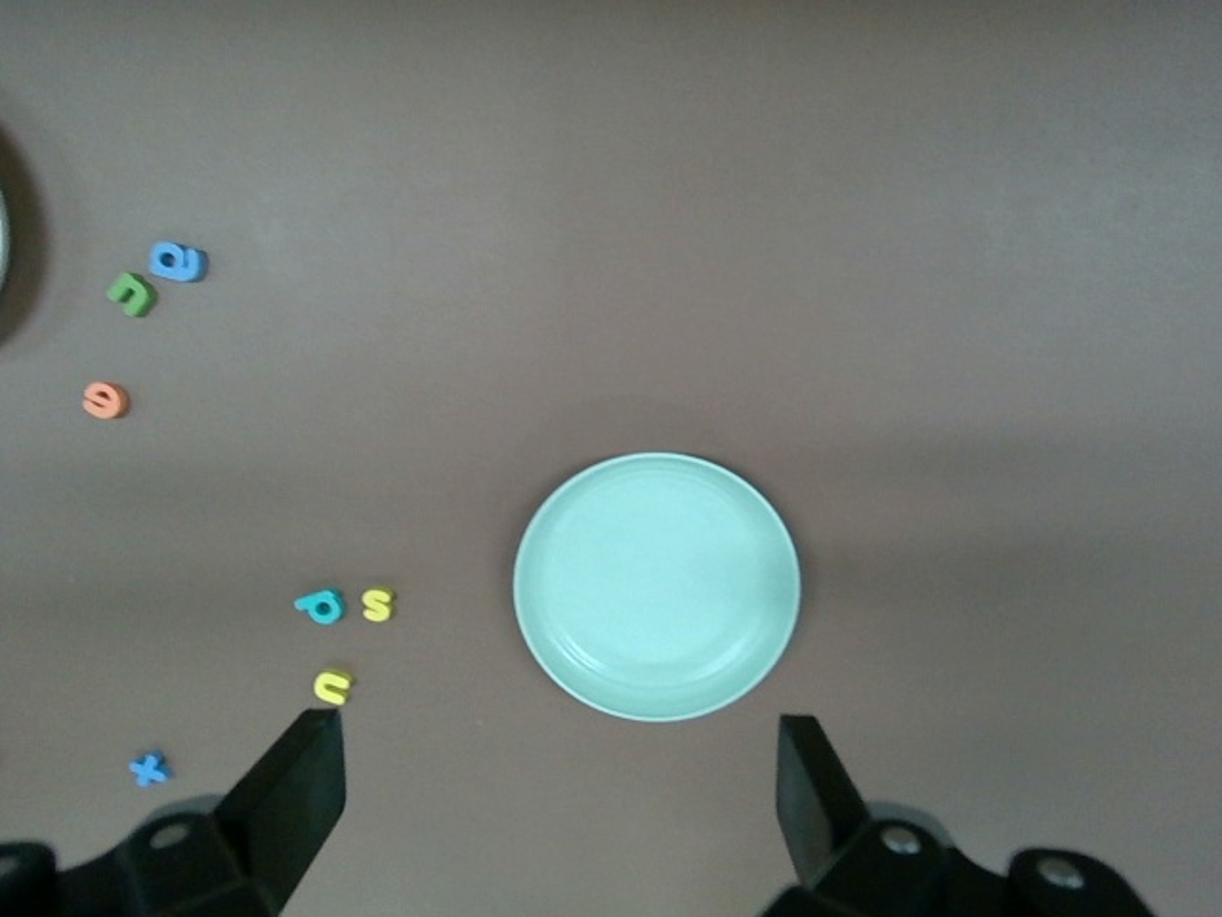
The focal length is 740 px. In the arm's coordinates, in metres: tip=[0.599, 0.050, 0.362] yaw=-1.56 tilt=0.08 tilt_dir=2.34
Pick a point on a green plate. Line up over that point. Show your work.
Green plate: pixel (659, 587)
Going straight down, the gripper lands at: (622, 464)
Offset right in the picture ≈ 0.025 m
Offset up in the picture ≈ -0.094 m
Picture right, in the arm's axes = (cos(yaw), sin(yaw)) = (cos(-1.56), sin(-1.56)) = (0.011, -1.000)
Picture up, in the arm's axes = (-sin(yaw), cos(yaw)) = (1.000, 0.011)
Move = offset right · picture right + offset up · picture up = 0.025 · (0.011, -1.000) + (-0.094) · (1.000, 0.011) = (-0.094, -0.026) m
Goal = tip + move = (0.599, 0.050) + (-0.094, -0.026) = (0.505, 0.024) m
Distance to move = √((-0.094)² + (-0.026)²) = 0.098 m
Lined up before the move (within 0.02 m)? 0.098 ≥ 0.02, so no
